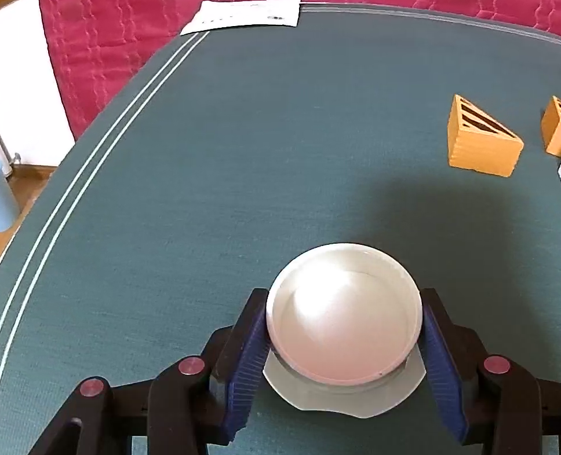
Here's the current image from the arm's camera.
In the comparison between pixel (55, 271) and pixel (112, 159), the closer to the camera is pixel (55, 271).
In this image, the depth of pixel (104, 216) is roughly 199 millimeters.
As far as I can tell, pixel (505, 14) is 382 millimeters from the camera.
The camera is separated from pixel (350, 88) by 265 millimeters.
